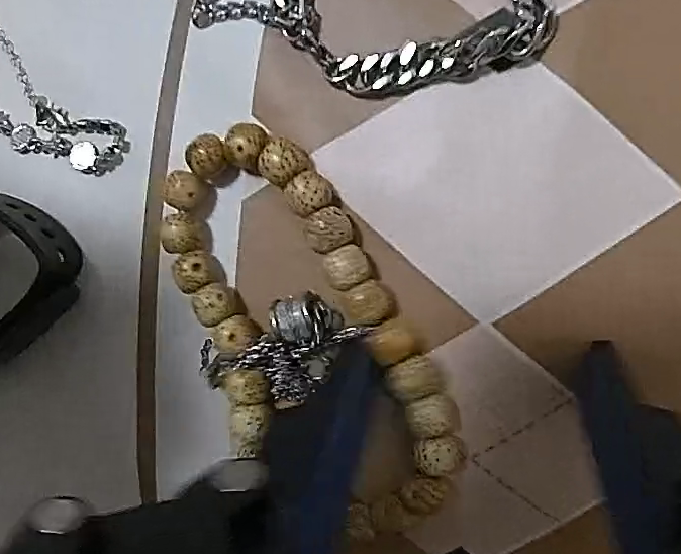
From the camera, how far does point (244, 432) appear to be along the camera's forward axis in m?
0.137

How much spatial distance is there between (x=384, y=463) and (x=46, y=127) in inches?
4.58

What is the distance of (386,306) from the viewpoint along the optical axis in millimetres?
130

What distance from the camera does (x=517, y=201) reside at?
0.405 ft

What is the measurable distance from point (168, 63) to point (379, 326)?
7.8cm

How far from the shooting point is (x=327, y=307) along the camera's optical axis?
5.24 inches

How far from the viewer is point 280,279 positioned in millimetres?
135

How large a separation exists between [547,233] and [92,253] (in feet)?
0.349

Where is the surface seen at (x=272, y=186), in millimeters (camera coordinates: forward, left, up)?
(135, 15, 19)

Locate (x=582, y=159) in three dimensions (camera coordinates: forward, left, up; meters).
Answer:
(0.120, -0.050, 0.024)

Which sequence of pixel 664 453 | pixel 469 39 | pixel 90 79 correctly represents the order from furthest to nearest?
pixel 90 79 > pixel 469 39 > pixel 664 453

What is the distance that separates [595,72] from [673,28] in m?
0.022

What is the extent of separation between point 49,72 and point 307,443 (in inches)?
4.65

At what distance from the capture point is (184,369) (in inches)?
5.58

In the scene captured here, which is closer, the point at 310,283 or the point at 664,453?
the point at 664,453

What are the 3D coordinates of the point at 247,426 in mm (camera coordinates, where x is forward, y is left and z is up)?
(136, 22, -33)

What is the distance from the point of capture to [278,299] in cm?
13.6

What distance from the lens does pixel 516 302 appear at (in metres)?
0.125

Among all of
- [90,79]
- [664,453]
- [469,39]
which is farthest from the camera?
[90,79]

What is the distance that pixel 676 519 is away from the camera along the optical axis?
0.070 meters

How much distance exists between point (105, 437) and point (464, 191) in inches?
4.21

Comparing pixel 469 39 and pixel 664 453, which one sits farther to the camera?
pixel 469 39
